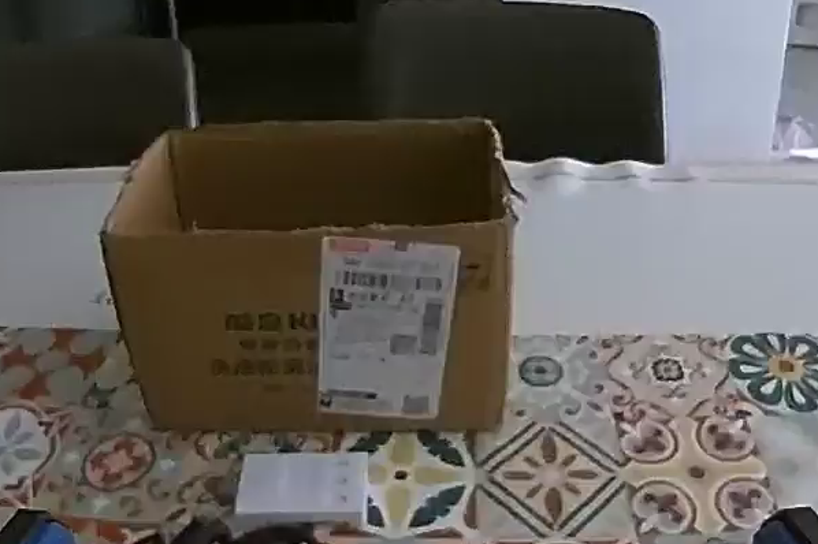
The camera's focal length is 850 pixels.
Input: How far does the camera sit from the cardboard box at pixel (260, 254)?
A) 44.8 centimeters B) 26.5 centimeters
Output: A)
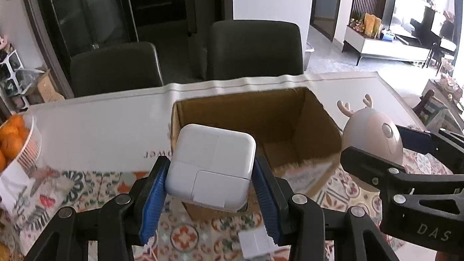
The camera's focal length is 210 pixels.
Input: How far does the camera sit from the cardboard box at pixel (291, 128)?
A) 62.0 centimeters B) 23.0 centimeters C) 37.7 centimeters D) 14.0 centimeters
Output: C)
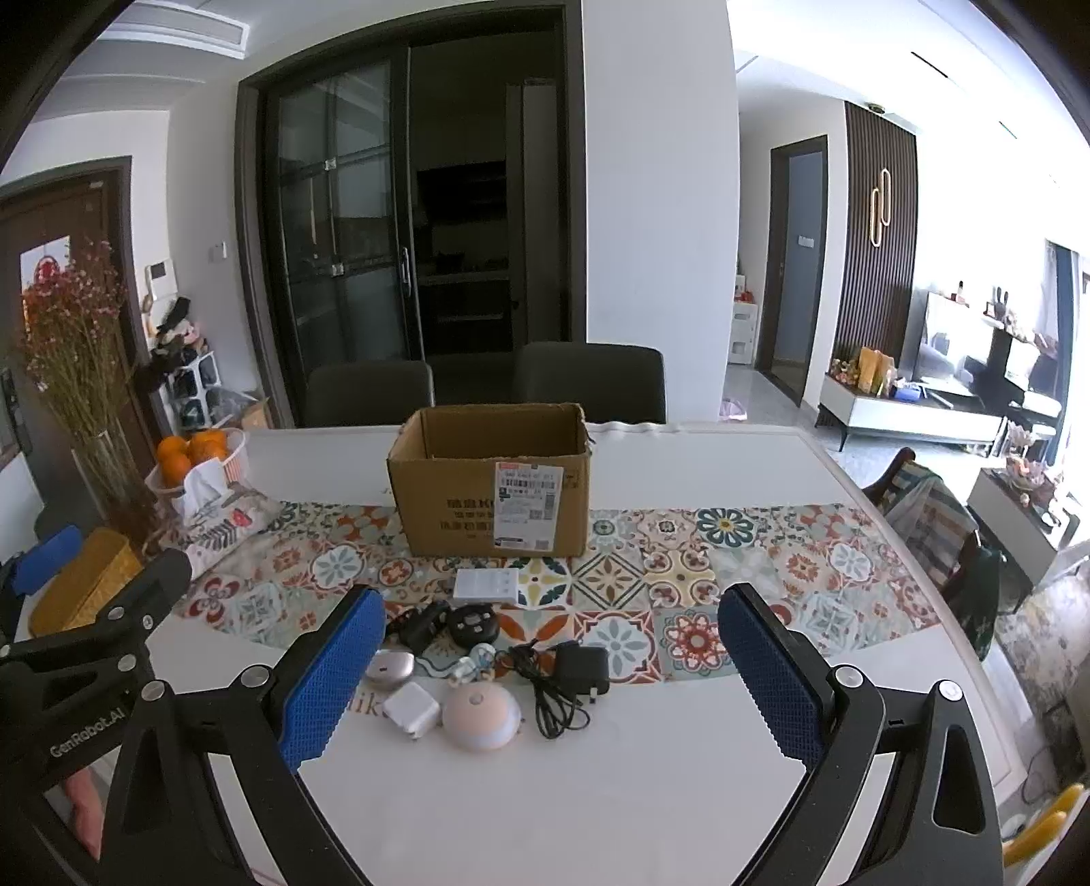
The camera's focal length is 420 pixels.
Input: How far does the camera sit from the cardboard box at pixel (539, 438)?
A) 59.0 centimeters B) 33.6 centimeters C) 19.1 centimeters
Output: A)
